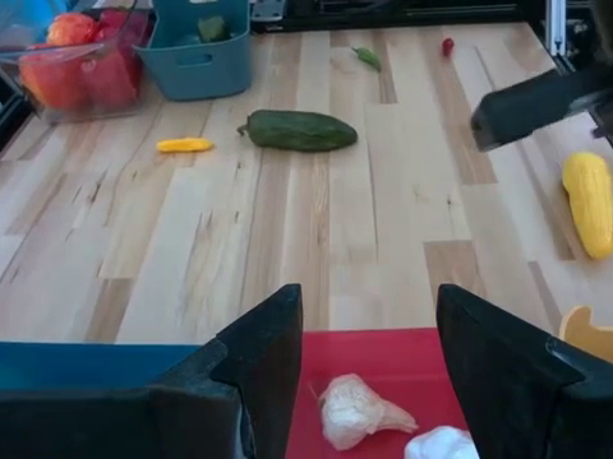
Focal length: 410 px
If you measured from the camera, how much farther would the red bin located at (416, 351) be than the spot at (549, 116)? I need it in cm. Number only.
11.6
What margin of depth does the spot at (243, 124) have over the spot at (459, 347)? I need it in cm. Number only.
43.3
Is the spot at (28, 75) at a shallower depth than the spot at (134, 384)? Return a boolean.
False
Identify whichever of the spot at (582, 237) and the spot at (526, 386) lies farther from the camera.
spot at (582, 237)
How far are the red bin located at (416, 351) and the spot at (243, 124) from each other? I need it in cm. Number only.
36.2
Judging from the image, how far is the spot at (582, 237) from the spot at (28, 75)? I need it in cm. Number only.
62.6
